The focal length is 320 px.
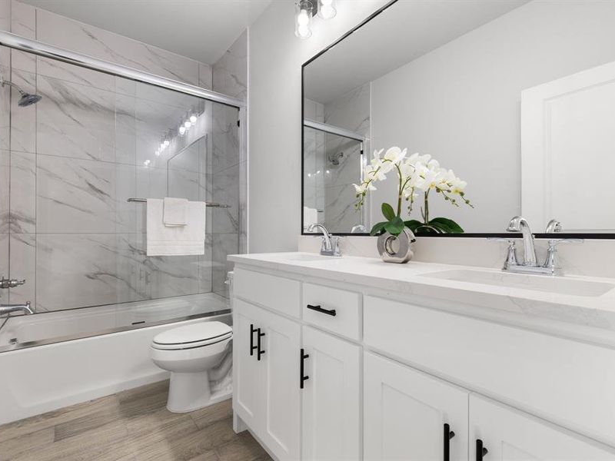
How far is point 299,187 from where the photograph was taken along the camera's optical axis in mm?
1965

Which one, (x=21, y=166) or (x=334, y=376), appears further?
(x=21, y=166)

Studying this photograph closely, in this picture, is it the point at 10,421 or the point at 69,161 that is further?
the point at 69,161

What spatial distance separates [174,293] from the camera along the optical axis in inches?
95.3

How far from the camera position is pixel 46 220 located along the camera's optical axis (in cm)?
223

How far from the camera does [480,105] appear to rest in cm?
113

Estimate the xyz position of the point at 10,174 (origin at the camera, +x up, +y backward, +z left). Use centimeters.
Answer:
(37, -216, 195)

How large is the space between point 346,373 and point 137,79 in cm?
218

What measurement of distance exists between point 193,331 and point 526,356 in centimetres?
170

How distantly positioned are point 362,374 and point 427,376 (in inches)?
8.1

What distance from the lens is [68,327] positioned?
216 cm

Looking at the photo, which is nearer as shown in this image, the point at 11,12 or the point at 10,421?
the point at 10,421

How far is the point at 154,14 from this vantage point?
2335 mm

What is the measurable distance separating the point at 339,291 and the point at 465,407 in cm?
42

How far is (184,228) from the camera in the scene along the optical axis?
2.28 meters

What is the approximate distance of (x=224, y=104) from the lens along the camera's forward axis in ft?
8.04

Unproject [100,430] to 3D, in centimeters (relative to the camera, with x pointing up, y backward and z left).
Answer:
(-97, -158, 100)

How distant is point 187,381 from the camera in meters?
1.78

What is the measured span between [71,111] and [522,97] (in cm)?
269

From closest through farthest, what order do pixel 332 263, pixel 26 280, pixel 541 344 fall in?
pixel 541 344 < pixel 332 263 < pixel 26 280

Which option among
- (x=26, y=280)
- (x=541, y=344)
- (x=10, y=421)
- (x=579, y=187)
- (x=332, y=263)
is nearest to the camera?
(x=541, y=344)

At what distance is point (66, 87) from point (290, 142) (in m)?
1.63

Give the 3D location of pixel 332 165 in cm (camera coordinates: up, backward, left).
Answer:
(35, -173, -14)
